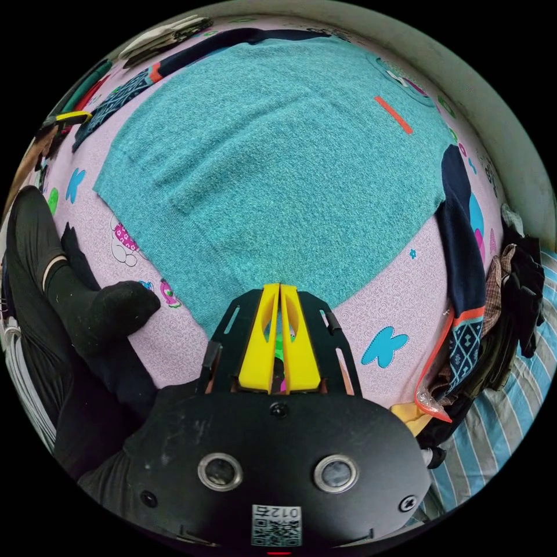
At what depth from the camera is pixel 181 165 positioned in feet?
0.514

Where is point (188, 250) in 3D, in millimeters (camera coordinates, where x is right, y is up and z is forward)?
(-119, 43, 190)

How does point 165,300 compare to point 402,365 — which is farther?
point 402,365

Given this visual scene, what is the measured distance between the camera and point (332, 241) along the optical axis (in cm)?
19.9

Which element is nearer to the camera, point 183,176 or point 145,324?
point 183,176

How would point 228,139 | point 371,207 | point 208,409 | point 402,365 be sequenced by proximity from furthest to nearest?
1. point 402,365
2. point 371,207
3. point 228,139
4. point 208,409

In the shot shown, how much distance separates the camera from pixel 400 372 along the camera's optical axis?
0.266 m

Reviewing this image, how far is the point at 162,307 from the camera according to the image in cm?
20.9

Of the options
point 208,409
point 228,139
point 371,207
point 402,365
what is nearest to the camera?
point 208,409

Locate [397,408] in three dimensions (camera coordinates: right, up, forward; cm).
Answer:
(31.2, -32.9, 28.6)

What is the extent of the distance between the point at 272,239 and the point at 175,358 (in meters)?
0.249

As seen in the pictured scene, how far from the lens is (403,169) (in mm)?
180

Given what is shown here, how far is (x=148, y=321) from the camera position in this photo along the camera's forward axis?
0.691 ft

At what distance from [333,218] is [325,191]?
3.7 cm

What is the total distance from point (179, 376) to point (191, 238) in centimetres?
24.1

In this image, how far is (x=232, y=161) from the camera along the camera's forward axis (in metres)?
0.162

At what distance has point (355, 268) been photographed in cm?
20.8

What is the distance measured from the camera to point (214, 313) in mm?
212

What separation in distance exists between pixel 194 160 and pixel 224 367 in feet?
0.775

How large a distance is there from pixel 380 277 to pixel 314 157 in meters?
0.193

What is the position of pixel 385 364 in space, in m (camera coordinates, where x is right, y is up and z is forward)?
(0.206, -0.158, 0.256)

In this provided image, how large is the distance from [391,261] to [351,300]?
0.088 m
